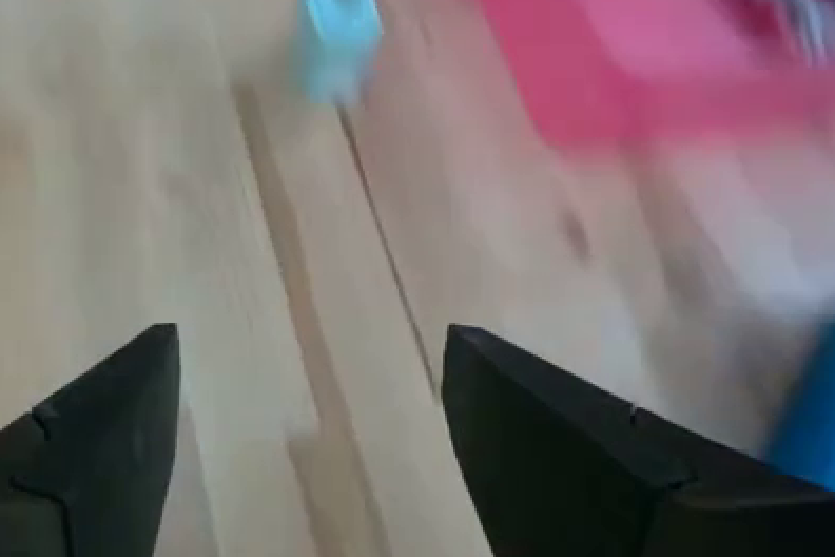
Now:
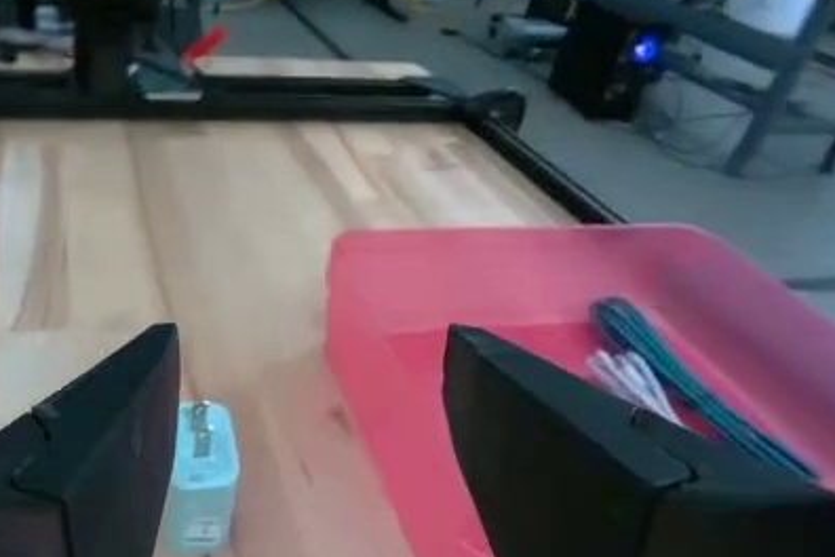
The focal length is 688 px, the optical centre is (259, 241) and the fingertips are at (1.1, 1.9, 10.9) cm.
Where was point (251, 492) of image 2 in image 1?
[382, 56]
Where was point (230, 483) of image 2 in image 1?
[363, 45]
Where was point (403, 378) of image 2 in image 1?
out of view
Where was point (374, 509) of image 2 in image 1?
[493, 73]
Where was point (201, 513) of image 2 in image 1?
[338, 64]
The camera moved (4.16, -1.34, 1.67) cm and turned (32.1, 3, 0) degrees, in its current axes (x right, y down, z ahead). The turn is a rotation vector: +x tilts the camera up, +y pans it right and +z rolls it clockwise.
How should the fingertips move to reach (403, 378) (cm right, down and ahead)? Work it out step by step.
Same point in image 1: out of view, so can't triangulate
Estimated depth ≈ 27.7 cm
Right of the camera = (x - centre x) · depth / focal length = (403 - 259) · 27.7 / 688 = 5.8 cm
Down from the camera = (y - centre y) · depth / focal length = (378 - 241) · 27.7 / 688 = 5.5 cm
Offset = (right, down, depth) - fingertips = (5.8, 5.5, 27.7) - (1.1, 1.9, 10.9) = (4.7, 3.6, 16.8) cm
Between the fingers? no
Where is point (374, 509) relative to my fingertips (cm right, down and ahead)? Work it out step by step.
Same point in image 1: (493, 73)
Lens distortion: small
Without the rotation = (493, 73) rotated by (-32.1, -3, 0) degrees = (458, 469)
Shift in x = 458 - 374 = 84 px
Pixels from centre = 458 - 259 = 199 px
Depth = (focal length · move right - pixels from centre · move ahead) / shift = (688 · 4.16 - 199 · 1.67) / 84 = (2862.08 - 332.33) / 84 = 2529.75 / 84 = 30.1 cm
Right of the camera = (x - centre x) · depth / focal length = (374 - 259) · 30.1 / 688 = 5.0 cm
Down from the camera = (y - centre y) · depth / focal length = (509 - 241) · 30.1 / 688 = 11.7 cm
Offset = (right, down, depth) - fingertips = (5.0, 11.7, 30.1) - (1.1, 1.9, 10.9) = (3.9, 9.8, 19.2) cm
Between the fingers? no
